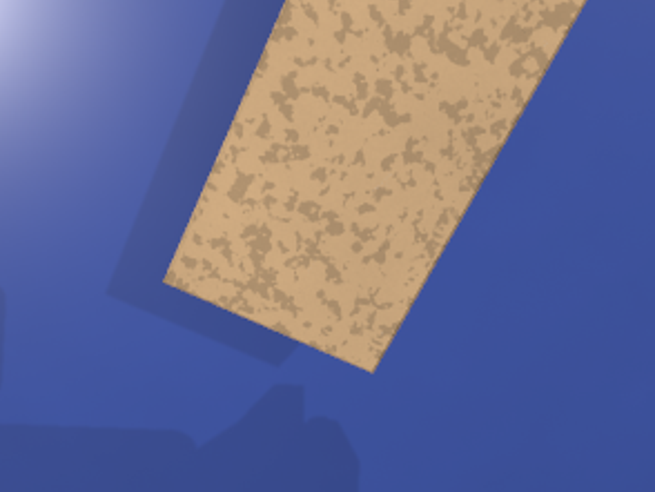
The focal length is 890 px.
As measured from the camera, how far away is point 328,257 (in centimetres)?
19.0

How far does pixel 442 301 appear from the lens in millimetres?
263

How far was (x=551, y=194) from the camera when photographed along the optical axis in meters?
0.251

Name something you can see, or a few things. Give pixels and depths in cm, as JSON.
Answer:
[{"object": "box", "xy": [404, 67], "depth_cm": 17.6}]

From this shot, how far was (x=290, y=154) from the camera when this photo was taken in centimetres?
18.3
